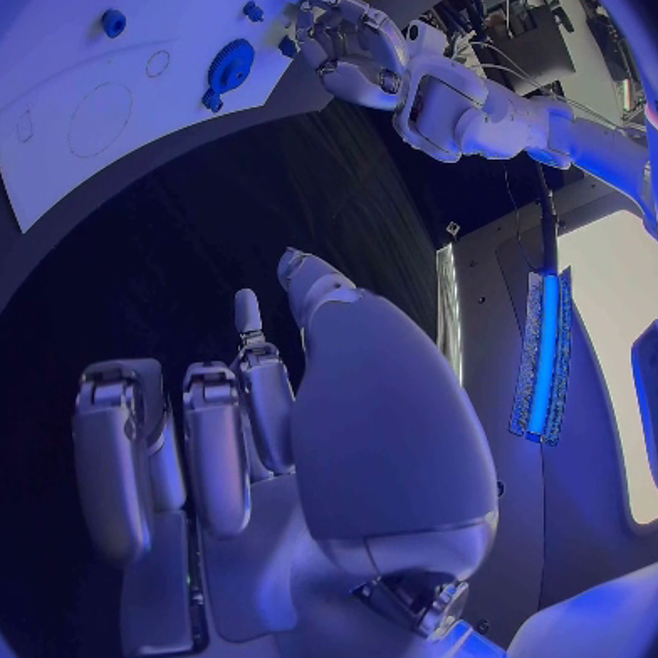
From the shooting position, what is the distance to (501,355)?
1.43 metres

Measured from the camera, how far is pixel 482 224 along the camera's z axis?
92.57 inches

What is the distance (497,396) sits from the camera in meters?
1.30

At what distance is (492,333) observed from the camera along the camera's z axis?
1587 mm

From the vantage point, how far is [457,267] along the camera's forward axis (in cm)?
236.9

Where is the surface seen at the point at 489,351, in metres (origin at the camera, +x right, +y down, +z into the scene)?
(1.248, 0.129, 1.529)

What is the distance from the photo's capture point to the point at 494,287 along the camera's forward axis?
5.892 feet

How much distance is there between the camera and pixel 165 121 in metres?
0.17

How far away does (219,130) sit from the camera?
0.31 metres

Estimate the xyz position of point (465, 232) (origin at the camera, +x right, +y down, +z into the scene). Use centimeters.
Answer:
(176.5, -99.5, 255.9)

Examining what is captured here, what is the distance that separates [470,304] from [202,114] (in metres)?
2.27

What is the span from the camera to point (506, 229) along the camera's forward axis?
2.01 meters

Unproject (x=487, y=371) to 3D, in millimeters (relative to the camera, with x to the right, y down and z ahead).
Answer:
(1182, 242, 1458)

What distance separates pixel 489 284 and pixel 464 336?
524 mm
